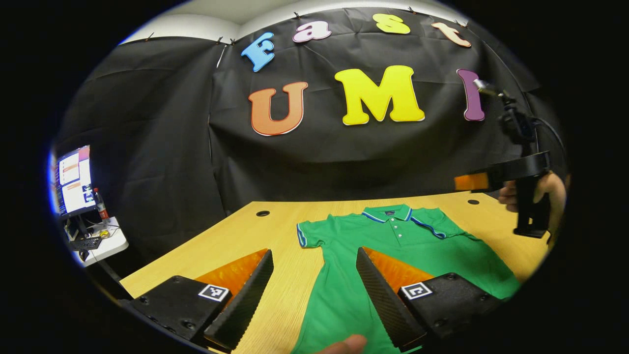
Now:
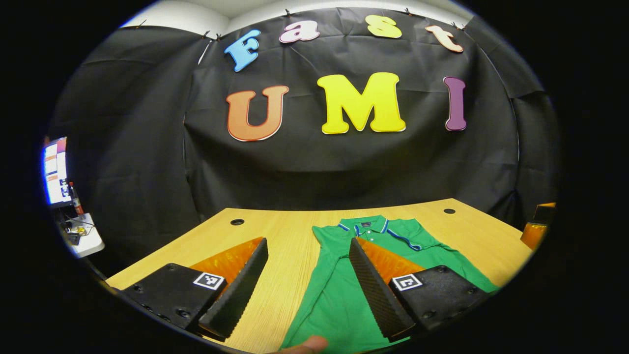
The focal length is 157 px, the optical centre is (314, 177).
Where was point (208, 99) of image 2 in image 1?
[230, 99]
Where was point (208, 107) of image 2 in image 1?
[231, 106]
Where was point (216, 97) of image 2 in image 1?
[238, 96]
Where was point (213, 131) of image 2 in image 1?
[237, 128]
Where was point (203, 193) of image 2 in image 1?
[229, 189]
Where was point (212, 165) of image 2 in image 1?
[237, 160]
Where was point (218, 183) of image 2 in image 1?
[244, 177]
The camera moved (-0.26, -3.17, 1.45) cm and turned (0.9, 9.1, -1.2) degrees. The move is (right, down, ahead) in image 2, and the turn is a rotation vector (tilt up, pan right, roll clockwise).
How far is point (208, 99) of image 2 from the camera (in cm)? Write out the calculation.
In image 1: (230, 99)
Lens distortion: too large to triangulate
Depth ≈ 59.4 cm
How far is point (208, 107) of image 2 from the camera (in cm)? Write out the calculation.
In image 1: (231, 106)
Lens distortion: too large to triangulate
Depth ≈ 60.3 cm
